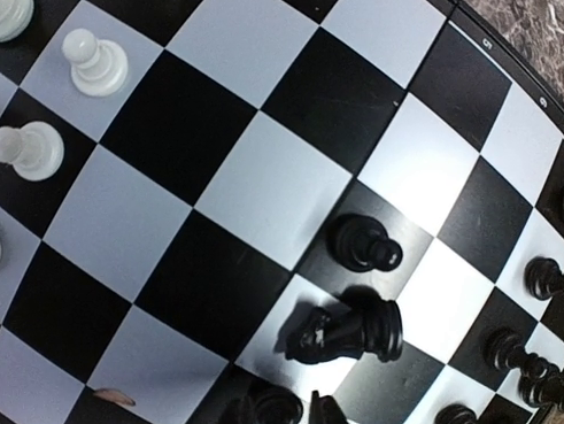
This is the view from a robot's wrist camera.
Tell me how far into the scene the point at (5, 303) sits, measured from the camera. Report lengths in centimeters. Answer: About 9.4 cm.
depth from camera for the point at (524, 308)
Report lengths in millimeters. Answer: Roughly 124 mm from the viewpoint.
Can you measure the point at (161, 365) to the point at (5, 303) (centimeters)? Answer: They're about 5.1 cm apart.
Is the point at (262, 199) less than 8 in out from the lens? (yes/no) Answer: Yes.
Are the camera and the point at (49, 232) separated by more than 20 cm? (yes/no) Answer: No.
